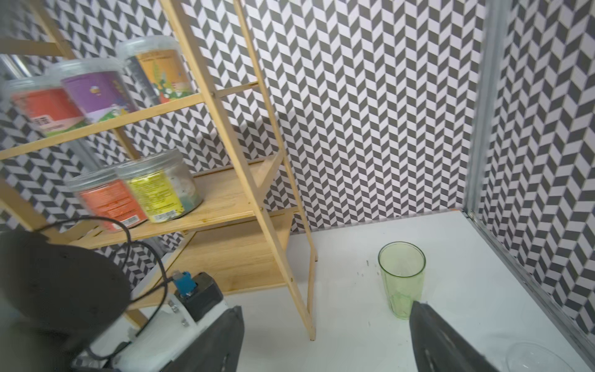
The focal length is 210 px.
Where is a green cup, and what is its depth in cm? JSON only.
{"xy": [401, 259], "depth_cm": 41.8}
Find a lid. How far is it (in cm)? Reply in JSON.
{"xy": [141, 167], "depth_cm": 28.1}
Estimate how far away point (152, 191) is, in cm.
29.1
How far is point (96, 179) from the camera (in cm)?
29.7
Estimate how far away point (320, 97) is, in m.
0.56
